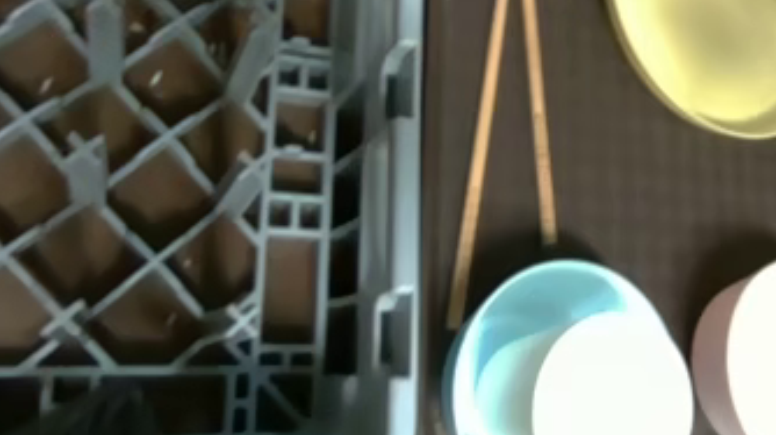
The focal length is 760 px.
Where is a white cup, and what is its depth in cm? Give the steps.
Position in the image: (582, 387)
Endpoints: (477, 410), (691, 410)
Apparent span = 691 − 477 = 214 px
True span ≈ 9.2 cm
Distance from the camera = focal length × true span ÷ apparent span = 760 × 9.2 ÷ 214 = 32.7 cm
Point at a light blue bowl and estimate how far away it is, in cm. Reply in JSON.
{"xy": [556, 294], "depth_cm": 35.7}
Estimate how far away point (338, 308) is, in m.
0.333
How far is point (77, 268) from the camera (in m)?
0.301
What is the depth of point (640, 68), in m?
0.457
